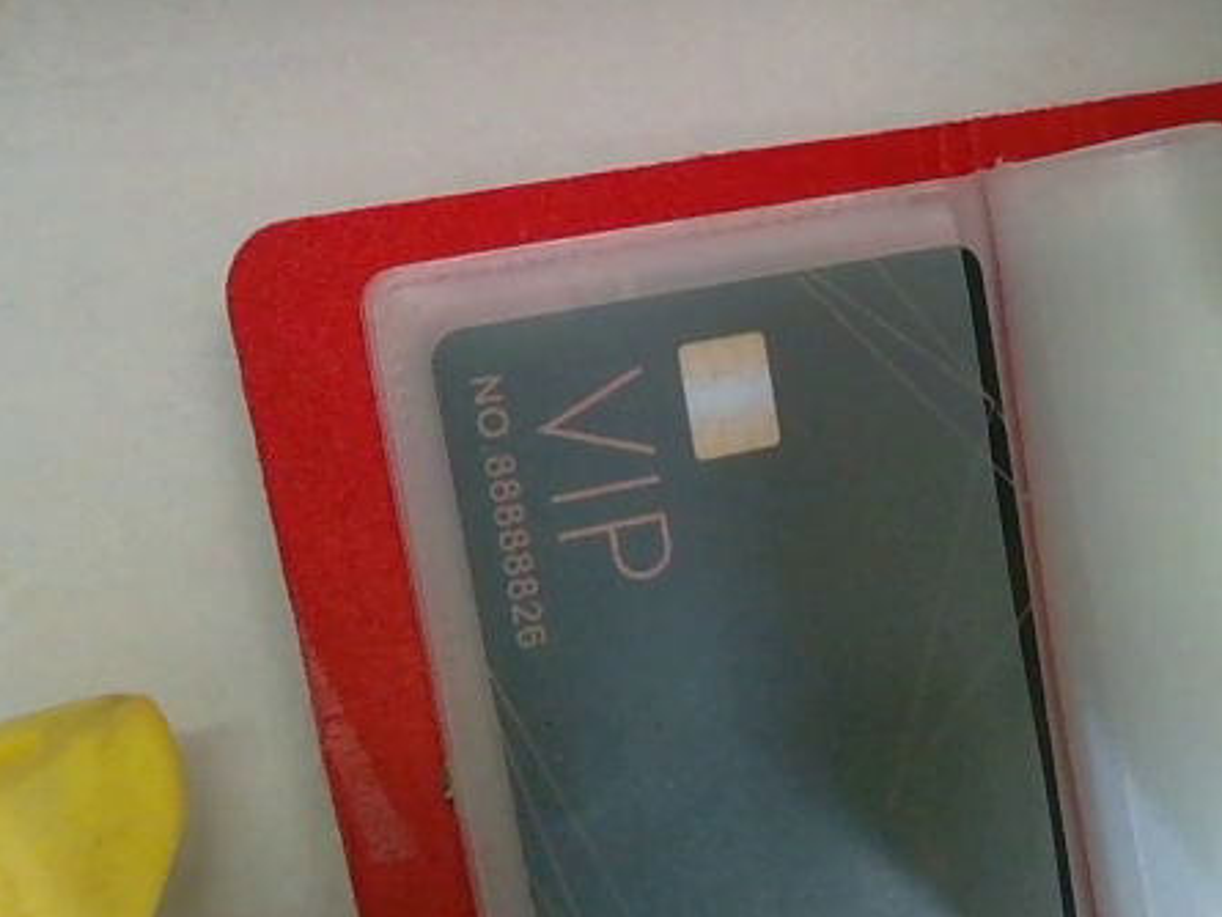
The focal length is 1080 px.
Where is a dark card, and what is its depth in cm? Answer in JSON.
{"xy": [734, 498], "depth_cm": 10.2}
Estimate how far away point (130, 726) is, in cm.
8.8
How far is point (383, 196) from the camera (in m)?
0.106
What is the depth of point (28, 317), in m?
0.100
